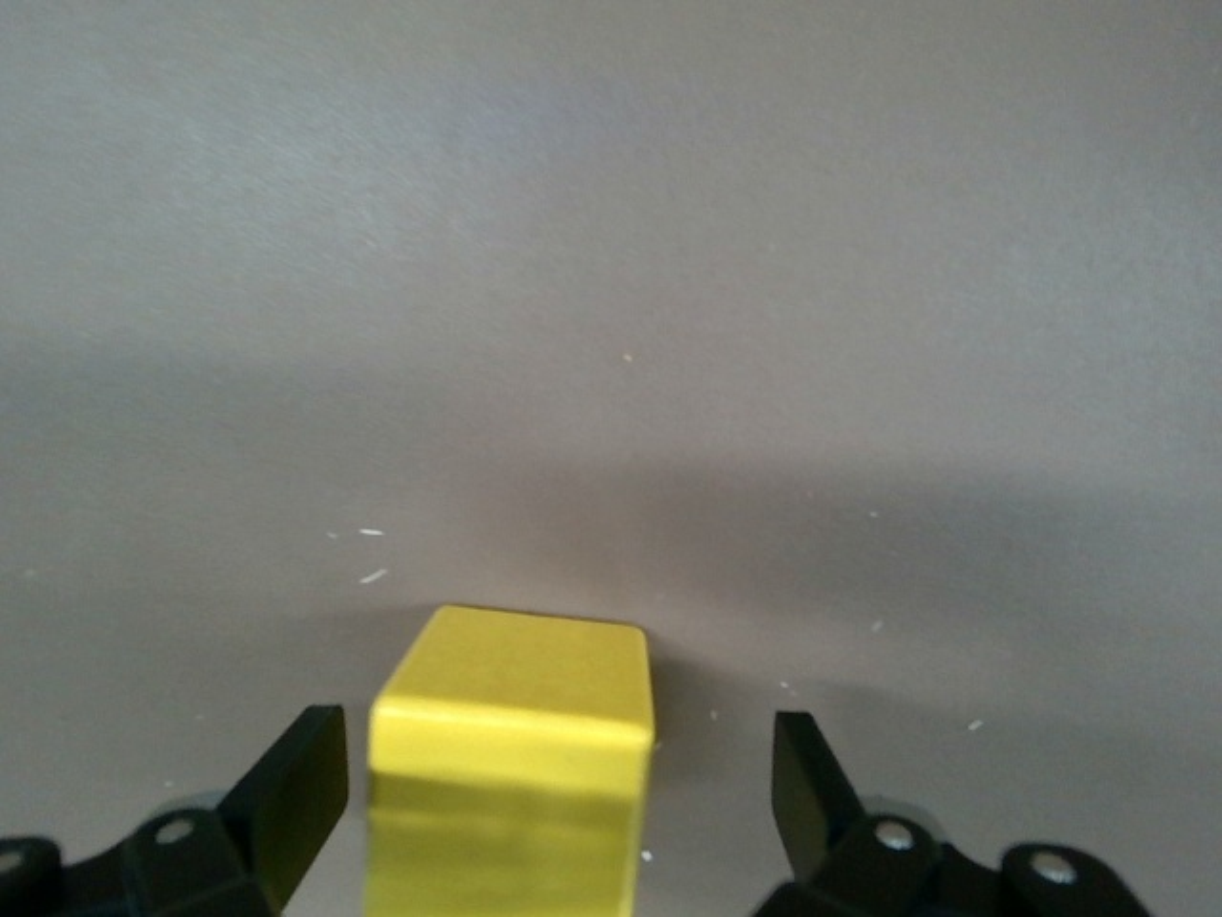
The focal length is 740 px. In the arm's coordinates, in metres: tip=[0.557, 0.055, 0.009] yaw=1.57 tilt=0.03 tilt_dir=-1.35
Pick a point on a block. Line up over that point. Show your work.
Block: at (512, 742)
Spot straight below the gripper: (567, 730)
Offset right in the image ≈ -0.006 m
Offset up in the image ≈ 0.015 m
Image right, in the arm's axes = (cos(yaw), sin(yaw)) = (cos(1.57), sin(1.57)) = (0.001, 1.000)
Image up, in the arm's axes = (-sin(yaw), cos(yaw)) = (-1.000, 0.001)
Move = offset right × image right + offset up × image up = -0.006 × (0.001, 1.000) + 0.015 × (-1.000, 0.001) = (-0.015, -0.006) m
Target = tip + move = (0.557, 0.055) + (-0.015, -0.006) = (0.542, 0.049) m
Distance to move = √((-0.015)² + (-0.006)²) = 0.016 m
Lined up before moving (within 0.02 m)? 0.016 < 0.02, so yes
